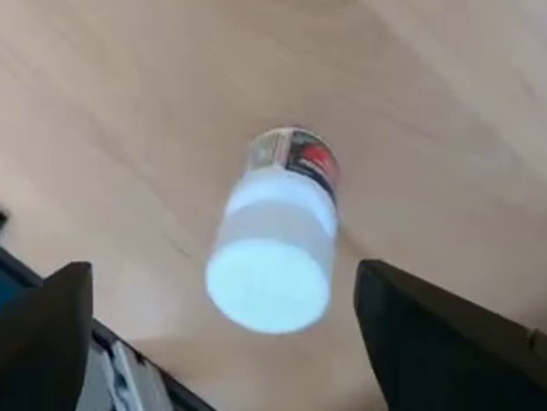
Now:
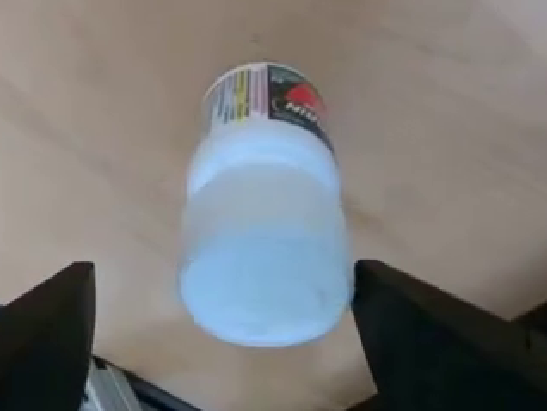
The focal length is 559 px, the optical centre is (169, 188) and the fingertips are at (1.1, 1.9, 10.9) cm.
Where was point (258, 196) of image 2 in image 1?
[270, 220]
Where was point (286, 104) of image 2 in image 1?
[300, 159]
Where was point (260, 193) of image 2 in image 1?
[272, 218]
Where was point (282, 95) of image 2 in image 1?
[299, 152]
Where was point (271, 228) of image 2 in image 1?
[275, 241]
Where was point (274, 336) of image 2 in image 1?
[277, 326]
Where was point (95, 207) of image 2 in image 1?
[150, 222]
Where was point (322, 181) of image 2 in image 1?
[320, 218]
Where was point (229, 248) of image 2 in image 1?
[248, 257]
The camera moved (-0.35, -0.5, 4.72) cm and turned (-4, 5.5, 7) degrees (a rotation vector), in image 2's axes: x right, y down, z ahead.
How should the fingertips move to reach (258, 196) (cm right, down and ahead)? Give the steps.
Same point in image 1: (270, 220)
Lens distortion: small
Corrected for the turn = (270, 220) rotated by (4, -5.5, -7) degrees = (216, 172)
Shift in x = 216 - 258 = -42 px
Pixels from centre = 216 - 169 = 47 px
Depth = (focal length * move right - pixels from centre * move ahead) / shift = (559 * (-0.35) - 47 * 4.72) / (-42) = (-195.65 - 221.84) / (-42) = -417.49 / (-42) = 9.9 cm
Right of the camera = (x - centre x) * depth / focal length = (258 - 169) * 9.9 / 559 = 1.6 cm
Down from the camera = (y - centre y) * depth / focal length = (196 - 188) * 9.9 / 559 = 0.1 cm
From the fingertips = (right, down, depth) - fingertips = (1.6, 0.1, 9.9) - (1.1, 1.9, 10.9) = (0.5, -1.8, -1.0) cm
Is that point where the fingertips would close? no
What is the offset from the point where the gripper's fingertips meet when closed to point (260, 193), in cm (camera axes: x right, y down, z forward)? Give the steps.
Same point in image 1: (272, 218)
Lens distortion: small
Corrected for the turn = (272, 218) rotated by (4, -5.5, -7) degrees = (218, 170)
Shift in x = 218 - 260 = -42 px
Pixels from centre = 218 - 169 = 49 px
Depth = (focal length * move right - pixels from centre * move ahead) / shift = (559 * (-0.35) - 49 * 4.72) / (-42) = (-195.65 - 231.28) / (-42) = -426.93 / (-42) = 10.2 cm
Right of the camera = (x - centre x) * depth / focal length = (260 - 169) * 10.2 / 559 = 1.7 cm
Down from the camera = (y - centre y) * depth / focal length = (193 - 188) * 10.2 / 559 = 0.1 cm
From the fingertips = (right, down, depth) - fingertips = (1.7, 0.1, 10.2) - (1.1, 1.9, 10.9) = (0.6, -1.8, -0.7) cm
Is that point where the fingertips would close? no
